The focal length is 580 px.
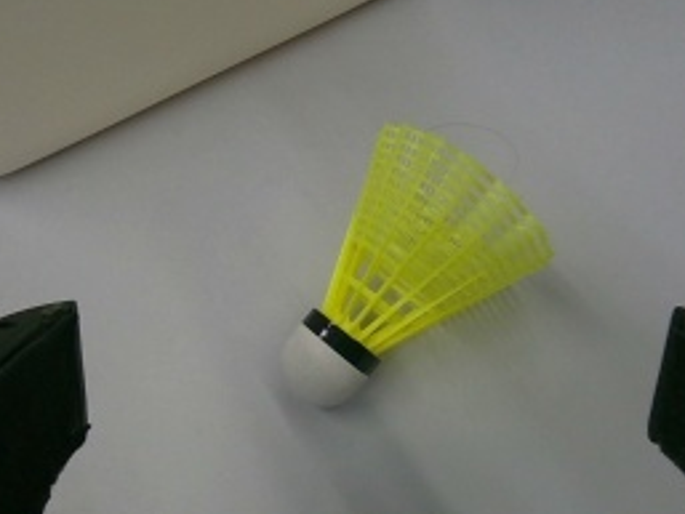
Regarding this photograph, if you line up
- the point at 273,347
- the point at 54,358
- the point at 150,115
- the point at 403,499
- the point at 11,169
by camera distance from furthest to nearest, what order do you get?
the point at 150,115, the point at 11,169, the point at 273,347, the point at 403,499, the point at 54,358

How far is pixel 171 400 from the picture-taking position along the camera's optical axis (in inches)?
7.27

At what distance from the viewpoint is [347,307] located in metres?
0.168

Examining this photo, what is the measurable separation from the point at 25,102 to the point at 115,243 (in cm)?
6.0

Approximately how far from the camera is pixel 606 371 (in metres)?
0.183

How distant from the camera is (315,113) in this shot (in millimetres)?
244

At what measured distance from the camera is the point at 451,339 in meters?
0.191

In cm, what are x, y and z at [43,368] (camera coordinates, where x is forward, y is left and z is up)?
(6.4, 3.4, -1.3)

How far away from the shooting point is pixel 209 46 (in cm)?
23.2

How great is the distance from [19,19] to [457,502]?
7.91 inches

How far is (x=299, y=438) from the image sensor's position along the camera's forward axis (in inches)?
6.96

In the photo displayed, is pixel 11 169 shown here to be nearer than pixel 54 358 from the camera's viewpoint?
No

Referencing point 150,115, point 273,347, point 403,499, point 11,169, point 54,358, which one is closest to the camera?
point 54,358

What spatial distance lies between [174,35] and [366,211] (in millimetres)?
111

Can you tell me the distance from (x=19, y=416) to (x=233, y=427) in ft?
0.409

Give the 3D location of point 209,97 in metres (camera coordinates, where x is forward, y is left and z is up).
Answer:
(0.252, 0.058, 0.070)

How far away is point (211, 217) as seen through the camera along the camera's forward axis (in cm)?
22.1

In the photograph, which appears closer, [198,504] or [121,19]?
[198,504]

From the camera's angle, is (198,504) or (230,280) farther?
(230,280)

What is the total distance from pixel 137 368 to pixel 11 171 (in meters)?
0.105

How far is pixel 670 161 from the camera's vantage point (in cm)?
22.3

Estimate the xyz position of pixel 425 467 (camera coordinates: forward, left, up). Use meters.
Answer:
(0.171, -0.024, -0.062)

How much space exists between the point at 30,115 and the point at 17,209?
0.132ft
